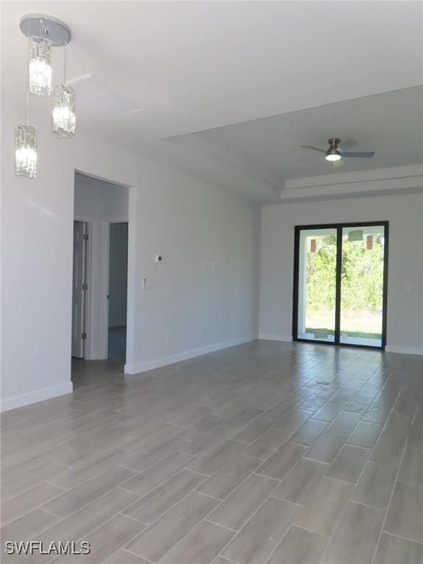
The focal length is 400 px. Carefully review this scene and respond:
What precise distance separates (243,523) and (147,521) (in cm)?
51

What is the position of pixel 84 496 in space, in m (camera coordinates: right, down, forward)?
(-0.74, 1.25, 2.32)

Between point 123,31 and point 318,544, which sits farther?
point 123,31

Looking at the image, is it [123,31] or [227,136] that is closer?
[123,31]

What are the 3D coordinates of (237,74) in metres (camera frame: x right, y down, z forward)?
(0.20, -1.58, 3.02)

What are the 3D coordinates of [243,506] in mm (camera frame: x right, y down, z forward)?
(182, 1276, 2254)

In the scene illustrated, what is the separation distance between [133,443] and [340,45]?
318 centimetres

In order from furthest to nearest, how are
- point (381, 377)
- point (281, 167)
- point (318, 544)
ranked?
point (281, 167), point (381, 377), point (318, 544)

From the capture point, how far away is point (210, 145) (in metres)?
5.53

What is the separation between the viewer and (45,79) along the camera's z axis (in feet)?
7.36

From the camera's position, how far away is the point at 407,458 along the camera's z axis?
9.51ft

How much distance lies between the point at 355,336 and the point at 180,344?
3.61 meters

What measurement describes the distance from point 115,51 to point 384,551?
3354 mm

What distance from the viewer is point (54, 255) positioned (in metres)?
4.12

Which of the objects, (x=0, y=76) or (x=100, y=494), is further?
(x=0, y=76)

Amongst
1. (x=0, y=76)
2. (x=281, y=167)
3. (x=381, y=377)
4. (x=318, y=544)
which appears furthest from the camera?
(x=281, y=167)

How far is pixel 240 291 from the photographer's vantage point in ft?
25.5

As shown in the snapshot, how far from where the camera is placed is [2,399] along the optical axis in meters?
3.65

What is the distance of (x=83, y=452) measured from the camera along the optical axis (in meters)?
2.88

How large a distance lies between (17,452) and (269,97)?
343 centimetres

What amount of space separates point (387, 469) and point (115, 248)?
8.37 metres

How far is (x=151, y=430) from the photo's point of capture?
333 centimetres

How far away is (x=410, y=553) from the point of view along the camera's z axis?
190 cm
